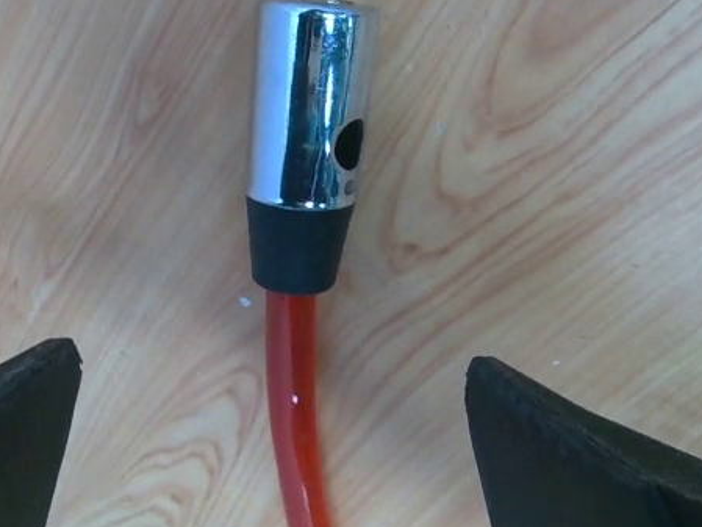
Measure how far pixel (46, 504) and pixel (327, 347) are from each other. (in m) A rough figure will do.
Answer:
It comes to 0.08 m.
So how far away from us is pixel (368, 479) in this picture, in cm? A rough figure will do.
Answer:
I'd estimate 19 cm.
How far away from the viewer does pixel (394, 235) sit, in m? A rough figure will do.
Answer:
Estimated at 0.16 m.
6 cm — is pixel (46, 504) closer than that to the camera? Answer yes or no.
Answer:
No
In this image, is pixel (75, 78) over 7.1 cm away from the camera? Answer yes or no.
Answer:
Yes
